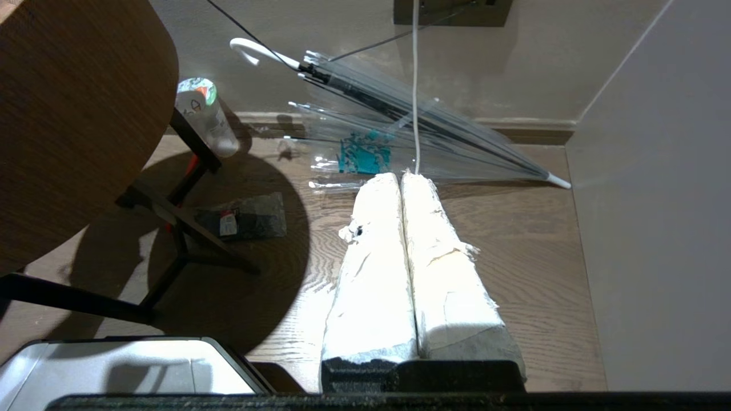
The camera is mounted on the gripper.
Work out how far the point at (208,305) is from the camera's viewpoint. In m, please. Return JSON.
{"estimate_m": 0.735}

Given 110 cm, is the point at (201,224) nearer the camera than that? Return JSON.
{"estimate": true}

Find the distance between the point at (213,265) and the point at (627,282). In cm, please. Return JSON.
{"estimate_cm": 77.0}

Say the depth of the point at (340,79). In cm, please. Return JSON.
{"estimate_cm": 63.3}

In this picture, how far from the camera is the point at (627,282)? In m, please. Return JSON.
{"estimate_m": 0.611}

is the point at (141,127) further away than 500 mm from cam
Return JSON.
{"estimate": false}

